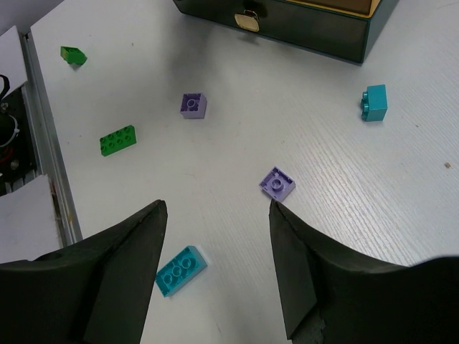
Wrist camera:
The approach depth from the fingertips to the small green cube located at x=122, y=139 is about twenty-five centimetres.
Depth-wise, along the approach, the cyan lego located at x=374, y=98 lies in front of the fingers by nineteen centimetres.
I need to move sideways to line up with the cyan lego located at x=374, y=98, and the move is seventeen centimetres to the right.
The lateral correction needed for the small green cube located at x=122, y=139 is to the left.
